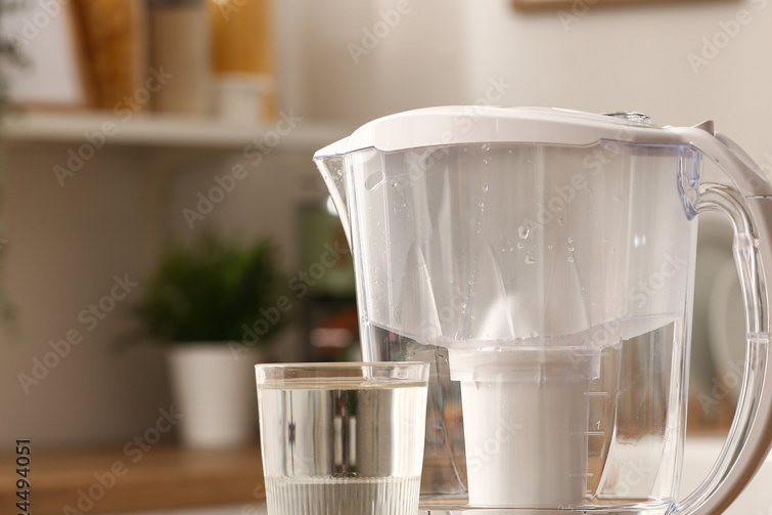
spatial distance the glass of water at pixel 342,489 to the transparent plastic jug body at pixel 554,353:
12.8 centimeters.
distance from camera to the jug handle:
89.1 centimeters.
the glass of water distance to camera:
82.7 centimeters.
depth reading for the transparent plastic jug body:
86.5 centimeters.
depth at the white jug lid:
86.0 centimeters.
